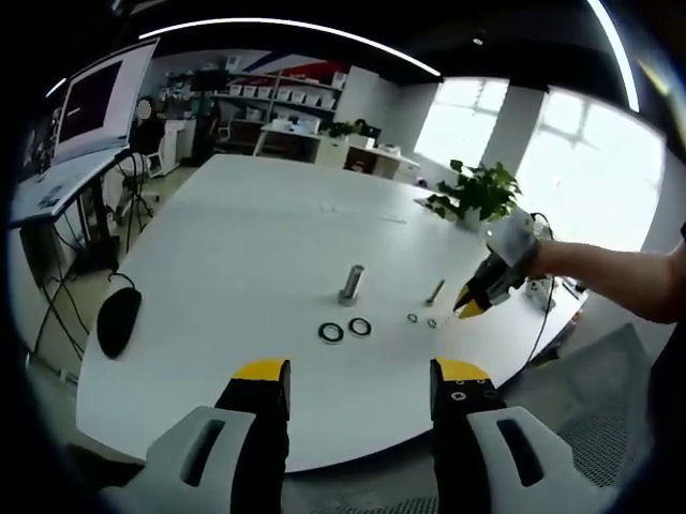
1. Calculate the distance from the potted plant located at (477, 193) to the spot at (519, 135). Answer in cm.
About 231.7 centimetres, straight-line.
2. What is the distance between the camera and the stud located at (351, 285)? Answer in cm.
34.8 centimetres or so.
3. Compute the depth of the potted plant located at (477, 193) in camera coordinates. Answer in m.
Estimated at 0.892 metres.
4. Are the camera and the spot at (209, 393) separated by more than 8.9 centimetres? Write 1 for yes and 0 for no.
1
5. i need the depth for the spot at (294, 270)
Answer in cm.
Roughly 39.4 centimetres from the viewpoint.
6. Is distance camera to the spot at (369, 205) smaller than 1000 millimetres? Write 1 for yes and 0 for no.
1
